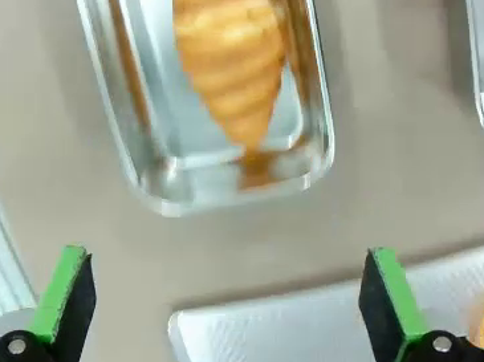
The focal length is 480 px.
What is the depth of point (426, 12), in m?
0.32
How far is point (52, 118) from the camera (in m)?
0.34
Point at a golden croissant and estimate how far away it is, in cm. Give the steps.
Pixel: (227, 24)
Endpoints: (176, 45), (279, 24)
Apparent span = sqrt((279 - 176)**2 + (45 - 24)**2) = 105 px
Real span ~ 6.2 cm
Depth = focal length * real span / apparent span = 480 * 6.2 / 105 = 28.3 cm
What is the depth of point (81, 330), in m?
0.12
